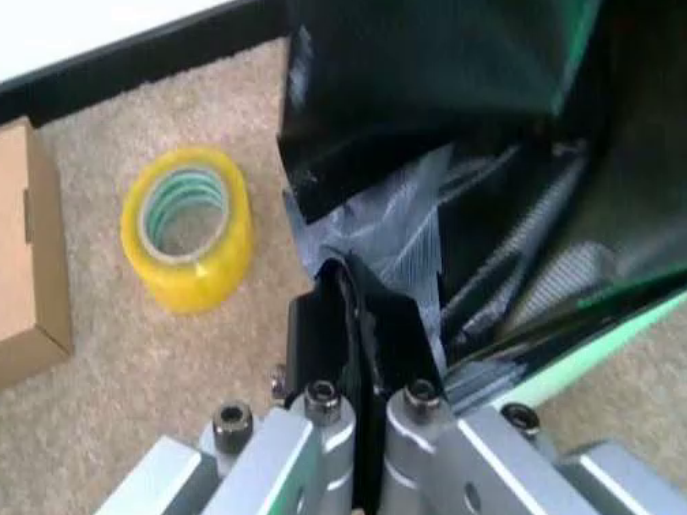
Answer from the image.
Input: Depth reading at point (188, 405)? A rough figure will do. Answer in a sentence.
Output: In this image, the depth of point (188, 405) is roughly 38 cm.
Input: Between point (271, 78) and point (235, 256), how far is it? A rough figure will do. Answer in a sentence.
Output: Point (271, 78) lies at a distance from point (235, 256) of about 20 cm.
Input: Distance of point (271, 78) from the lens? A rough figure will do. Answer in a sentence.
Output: Along the camera's viewing axis, point (271, 78) is 52 cm out.
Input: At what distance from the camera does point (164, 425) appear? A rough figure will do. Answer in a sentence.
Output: Measured from the camera, point (164, 425) is 37 cm away.
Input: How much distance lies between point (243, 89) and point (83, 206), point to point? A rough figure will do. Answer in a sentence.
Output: In the real scene, point (243, 89) and point (83, 206) are separated by 20 cm, point to point.
